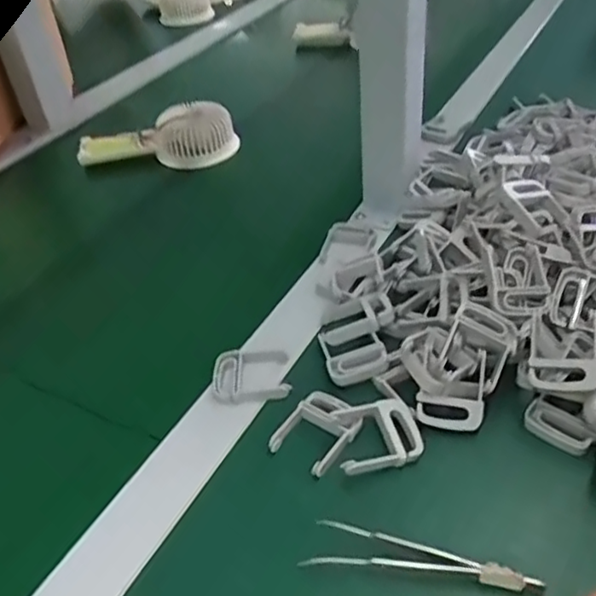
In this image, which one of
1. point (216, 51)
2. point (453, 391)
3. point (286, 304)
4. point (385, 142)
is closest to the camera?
point (453, 391)

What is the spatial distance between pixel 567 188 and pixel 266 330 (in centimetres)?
24.7

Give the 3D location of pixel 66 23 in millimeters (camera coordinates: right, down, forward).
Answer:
(-529, -626, 1431)

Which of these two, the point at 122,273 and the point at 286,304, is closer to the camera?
the point at 286,304

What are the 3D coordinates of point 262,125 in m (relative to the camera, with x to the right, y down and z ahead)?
(-0.064, -0.309, 1.123)

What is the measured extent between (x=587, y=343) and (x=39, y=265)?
616mm

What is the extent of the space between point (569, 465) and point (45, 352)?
61.8 cm

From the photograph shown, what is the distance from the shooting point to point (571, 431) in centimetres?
35.7

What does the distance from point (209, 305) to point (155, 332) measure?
3.26 inches

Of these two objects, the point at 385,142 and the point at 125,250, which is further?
the point at 125,250

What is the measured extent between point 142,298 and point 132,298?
0.047ft

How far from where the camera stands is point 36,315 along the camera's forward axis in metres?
0.770

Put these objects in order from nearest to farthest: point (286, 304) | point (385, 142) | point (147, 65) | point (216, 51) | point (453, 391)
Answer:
point (453, 391), point (286, 304), point (385, 142), point (216, 51), point (147, 65)

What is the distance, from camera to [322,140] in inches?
42.25

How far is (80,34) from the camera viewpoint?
1394mm

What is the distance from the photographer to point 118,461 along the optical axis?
2.511ft

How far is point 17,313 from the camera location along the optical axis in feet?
2.523

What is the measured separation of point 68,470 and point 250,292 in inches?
12.65

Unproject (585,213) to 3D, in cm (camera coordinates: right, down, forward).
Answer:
(20.1, -5.9, 43.8)

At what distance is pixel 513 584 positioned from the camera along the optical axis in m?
0.298

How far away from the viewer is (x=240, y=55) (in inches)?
40.75

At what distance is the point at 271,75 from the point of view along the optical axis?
102.6 cm

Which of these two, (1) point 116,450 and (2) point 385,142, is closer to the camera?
(2) point 385,142
